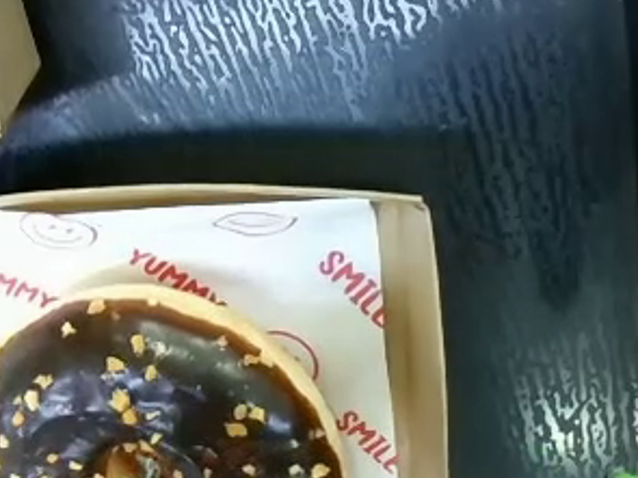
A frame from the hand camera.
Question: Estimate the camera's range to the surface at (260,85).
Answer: 17.0 cm

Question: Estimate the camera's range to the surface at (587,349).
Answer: 17.9 cm

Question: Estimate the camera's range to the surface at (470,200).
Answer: 17.1 cm

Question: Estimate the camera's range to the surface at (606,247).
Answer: 16.9 cm

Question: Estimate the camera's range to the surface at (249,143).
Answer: 17.5 cm

